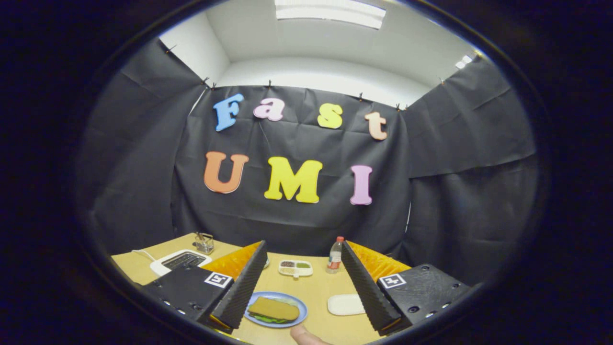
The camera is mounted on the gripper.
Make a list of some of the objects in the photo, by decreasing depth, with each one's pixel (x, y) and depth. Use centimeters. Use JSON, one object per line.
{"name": "orange letter", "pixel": [375, 121], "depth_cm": 113.1}
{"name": "yellow letter", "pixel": [329, 117], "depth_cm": 110.3}
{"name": "black curtain", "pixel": [340, 132], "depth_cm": 109.9}
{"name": "pink letter", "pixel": [271, 109], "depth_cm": 105.7}
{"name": "pink letter", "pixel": [361, 196], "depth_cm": 102.0}
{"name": "blue letter", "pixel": [227, 107], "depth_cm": 99.9}
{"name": "yellow letter", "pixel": [282, 175], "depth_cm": 99.7}
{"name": "orange letter", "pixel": [211, 181], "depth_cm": 89.5}
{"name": "plastic bottle", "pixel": [334, 260], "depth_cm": 59.1}
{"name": "white divided dish", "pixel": [294, 270], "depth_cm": 57.5}
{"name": "wire basket", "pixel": [204, 243], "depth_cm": 52.9}

